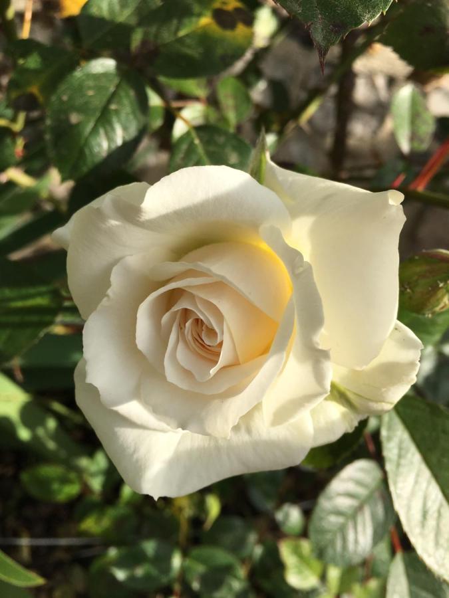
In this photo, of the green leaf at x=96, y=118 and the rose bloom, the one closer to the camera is the rose bloom.
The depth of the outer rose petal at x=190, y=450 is 214 mm.
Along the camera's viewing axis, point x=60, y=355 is 383 mm out.
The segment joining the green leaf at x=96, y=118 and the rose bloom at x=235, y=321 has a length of 91 mm.
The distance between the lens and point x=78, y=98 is 257 mm.
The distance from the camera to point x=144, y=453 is 213 mm.
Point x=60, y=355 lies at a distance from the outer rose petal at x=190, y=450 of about 182 mm.
